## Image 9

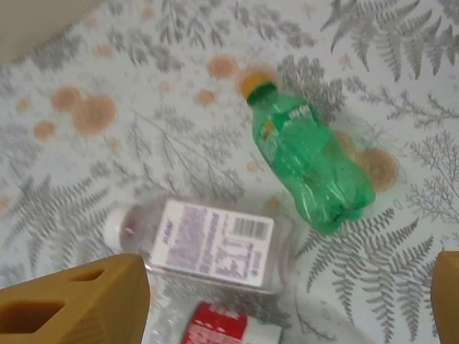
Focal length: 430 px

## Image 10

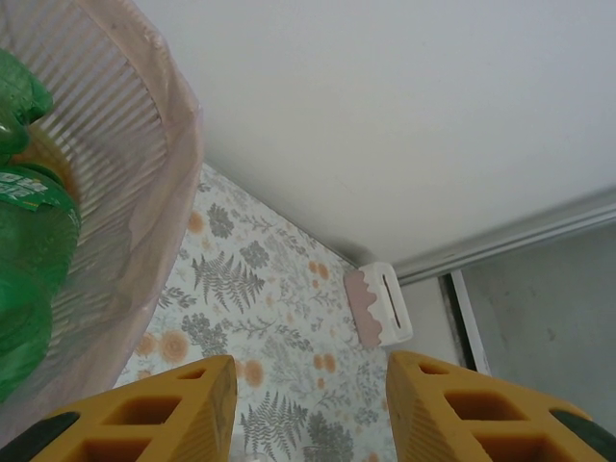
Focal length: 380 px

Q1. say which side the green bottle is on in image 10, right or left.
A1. left

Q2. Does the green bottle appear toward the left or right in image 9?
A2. right

